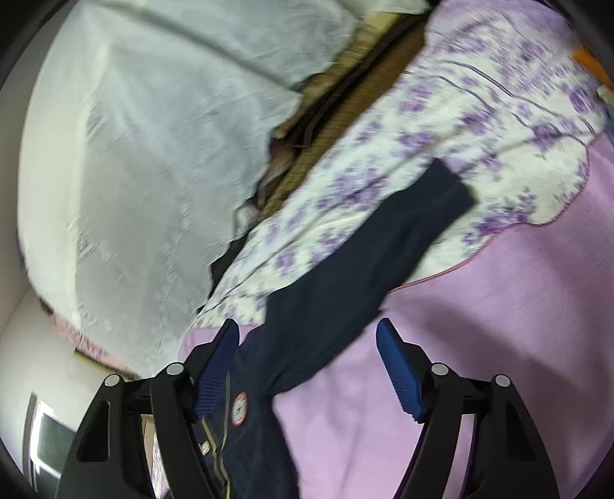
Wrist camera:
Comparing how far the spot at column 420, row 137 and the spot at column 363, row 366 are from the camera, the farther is the spot at column 420, row 137.
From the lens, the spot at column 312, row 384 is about 8 inches away.
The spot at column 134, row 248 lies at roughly 24 inches from the camera.
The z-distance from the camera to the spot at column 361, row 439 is 5 inches.
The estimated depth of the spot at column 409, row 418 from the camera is 4 inches.
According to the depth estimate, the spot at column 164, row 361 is 35 inches from the camera.
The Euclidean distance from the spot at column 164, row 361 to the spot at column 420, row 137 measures 48 inches.
